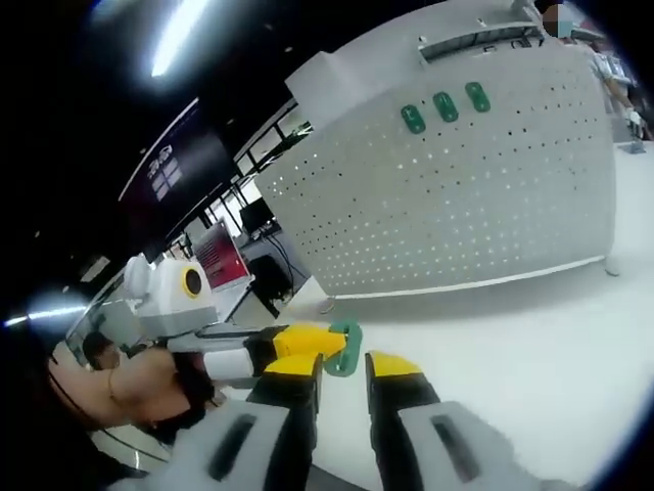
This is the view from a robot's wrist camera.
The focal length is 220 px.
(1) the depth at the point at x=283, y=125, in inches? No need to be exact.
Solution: approximately 143 in
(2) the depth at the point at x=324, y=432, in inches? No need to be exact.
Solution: approximately 10 in
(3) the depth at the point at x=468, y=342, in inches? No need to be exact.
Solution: approximately 11 in
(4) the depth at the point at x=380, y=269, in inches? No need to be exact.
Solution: approximately 17 in
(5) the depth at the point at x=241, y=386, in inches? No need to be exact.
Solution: approximately 5 in
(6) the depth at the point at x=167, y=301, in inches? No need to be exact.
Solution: approximately 5 in
